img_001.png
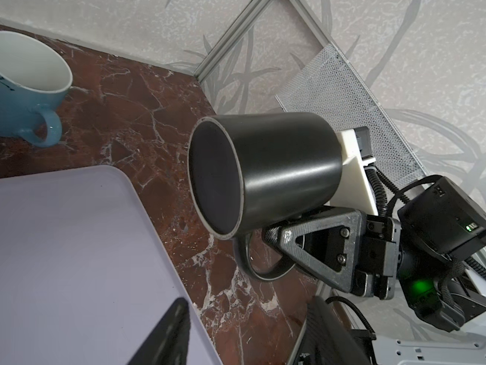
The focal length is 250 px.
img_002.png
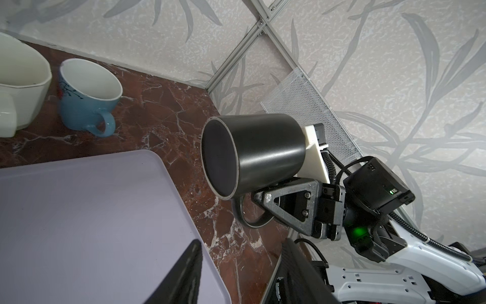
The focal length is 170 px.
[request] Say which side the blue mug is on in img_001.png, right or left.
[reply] left
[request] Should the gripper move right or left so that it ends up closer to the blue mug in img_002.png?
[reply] left
